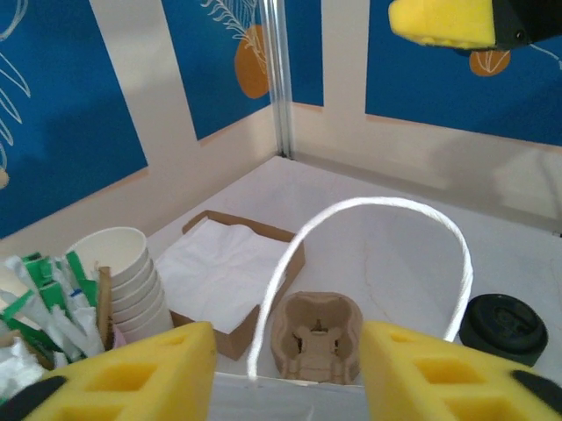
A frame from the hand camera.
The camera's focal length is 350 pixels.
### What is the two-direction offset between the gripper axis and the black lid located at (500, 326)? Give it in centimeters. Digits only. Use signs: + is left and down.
[-25.7, 22.9]

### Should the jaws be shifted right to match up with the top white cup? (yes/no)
No

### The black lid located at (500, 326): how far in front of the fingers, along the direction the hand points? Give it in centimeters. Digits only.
23.9

